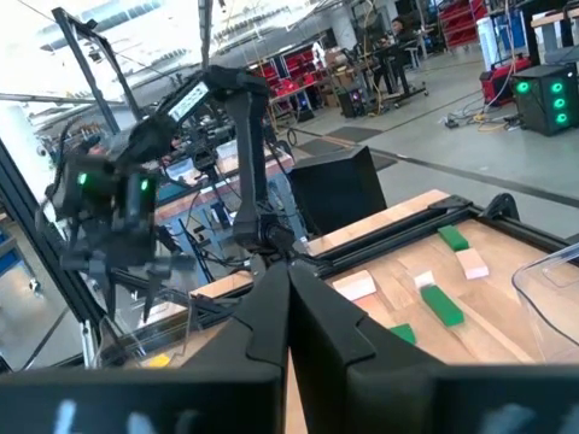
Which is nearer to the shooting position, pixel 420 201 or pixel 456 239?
pixel 456 239

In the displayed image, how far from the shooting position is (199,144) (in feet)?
6.669

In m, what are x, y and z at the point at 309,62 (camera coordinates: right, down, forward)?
(0.259, -2.119, 5.333)

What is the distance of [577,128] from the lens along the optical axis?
315.0 cm

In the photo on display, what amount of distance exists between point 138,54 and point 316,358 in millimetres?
5190

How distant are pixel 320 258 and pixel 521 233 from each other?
0.335 metres

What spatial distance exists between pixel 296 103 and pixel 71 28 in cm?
406.1

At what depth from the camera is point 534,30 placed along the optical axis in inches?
149.58

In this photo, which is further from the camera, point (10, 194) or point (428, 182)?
point (428, 182)

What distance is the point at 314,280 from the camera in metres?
0.092

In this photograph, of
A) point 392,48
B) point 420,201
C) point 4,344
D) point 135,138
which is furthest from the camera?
point 392,48

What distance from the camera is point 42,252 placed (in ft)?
2.064

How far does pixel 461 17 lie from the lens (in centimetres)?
565.5

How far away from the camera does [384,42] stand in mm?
5469

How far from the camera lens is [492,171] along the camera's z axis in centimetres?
298.1

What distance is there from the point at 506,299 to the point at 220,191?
1.563m

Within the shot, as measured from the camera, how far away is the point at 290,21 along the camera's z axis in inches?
197.04

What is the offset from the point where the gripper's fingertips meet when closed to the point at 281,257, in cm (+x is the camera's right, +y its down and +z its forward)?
(-1.7, 5.6, 60.6)

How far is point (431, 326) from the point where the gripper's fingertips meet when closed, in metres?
0.475

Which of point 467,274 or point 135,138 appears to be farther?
point 467,274

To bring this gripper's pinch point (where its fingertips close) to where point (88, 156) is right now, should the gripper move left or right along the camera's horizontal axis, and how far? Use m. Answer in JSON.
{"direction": "left", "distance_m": 0.259}

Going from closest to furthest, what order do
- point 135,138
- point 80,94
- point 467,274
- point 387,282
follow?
point 135,138 < point 467,274 < point 387,282 < point 80,94

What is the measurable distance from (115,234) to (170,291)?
24.0 cm

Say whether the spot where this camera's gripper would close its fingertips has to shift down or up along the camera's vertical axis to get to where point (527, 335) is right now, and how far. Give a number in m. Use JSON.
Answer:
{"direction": "down", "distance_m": 0.117}

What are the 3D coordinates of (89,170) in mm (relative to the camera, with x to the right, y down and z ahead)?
(-252, -59, 468)

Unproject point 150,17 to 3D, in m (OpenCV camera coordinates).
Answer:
(-1.655, -2.370, 4.433)

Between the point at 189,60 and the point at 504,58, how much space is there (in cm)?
353.7
